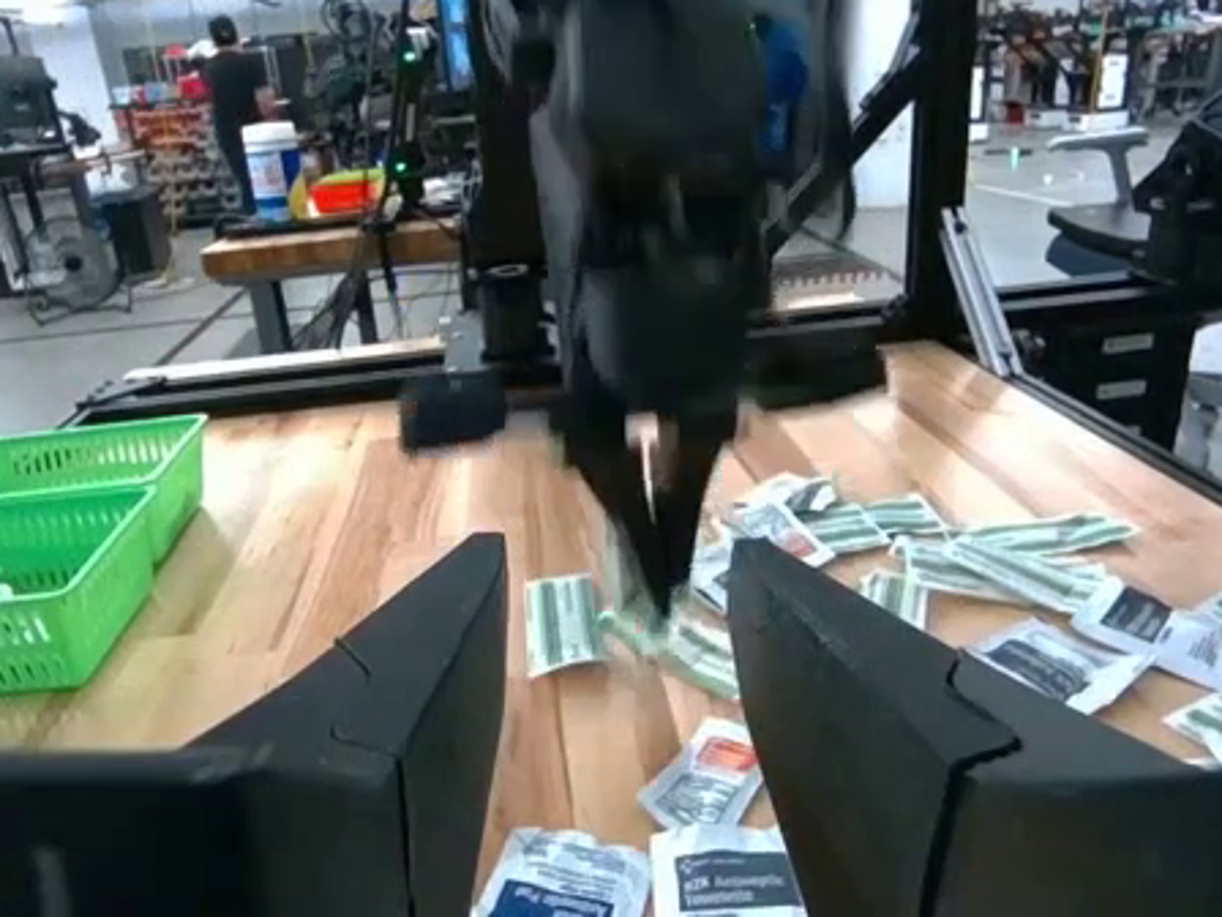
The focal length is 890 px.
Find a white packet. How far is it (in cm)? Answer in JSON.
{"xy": [702, 790], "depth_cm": 32.0}
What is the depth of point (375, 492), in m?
0.593
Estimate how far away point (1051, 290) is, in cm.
81.2
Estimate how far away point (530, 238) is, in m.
0.698
